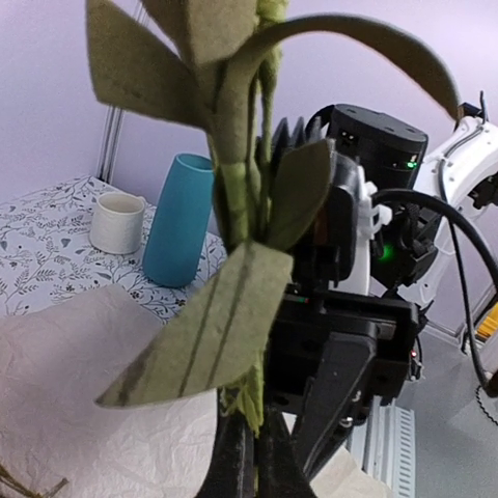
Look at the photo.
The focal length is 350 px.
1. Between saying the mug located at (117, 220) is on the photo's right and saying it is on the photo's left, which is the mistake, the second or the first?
the first
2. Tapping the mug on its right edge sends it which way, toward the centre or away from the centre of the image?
away from the centre
